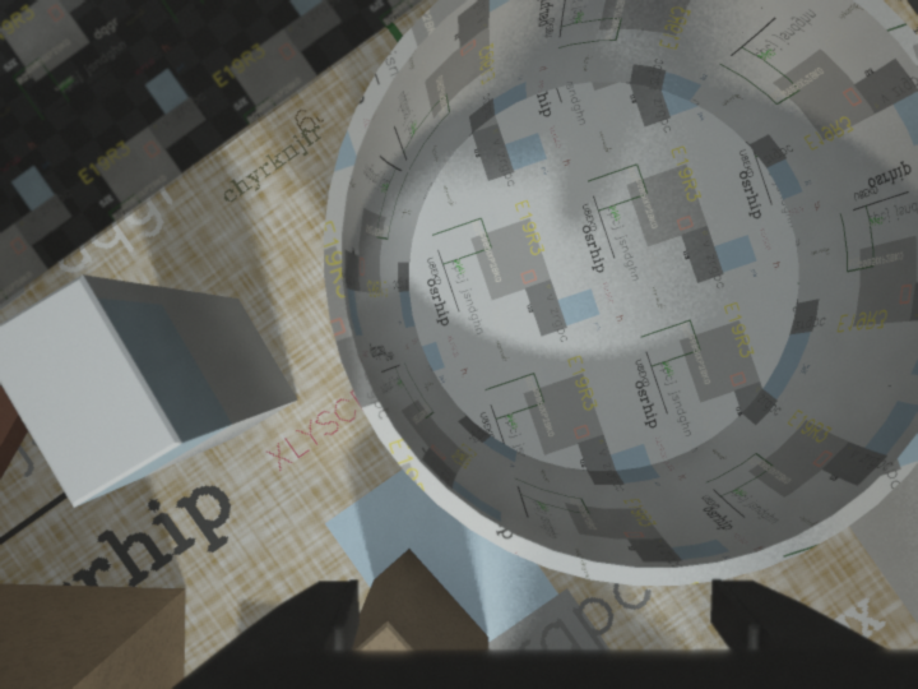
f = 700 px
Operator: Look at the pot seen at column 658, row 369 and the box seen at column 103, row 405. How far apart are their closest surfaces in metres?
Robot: 0.031
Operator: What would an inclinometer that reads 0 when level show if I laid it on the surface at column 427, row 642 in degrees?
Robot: 90
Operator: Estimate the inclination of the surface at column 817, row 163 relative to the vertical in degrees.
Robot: 13
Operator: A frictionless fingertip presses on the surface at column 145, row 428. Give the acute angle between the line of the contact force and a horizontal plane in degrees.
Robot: 90
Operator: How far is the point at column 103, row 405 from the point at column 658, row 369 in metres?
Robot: 0.161
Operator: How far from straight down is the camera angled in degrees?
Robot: 1
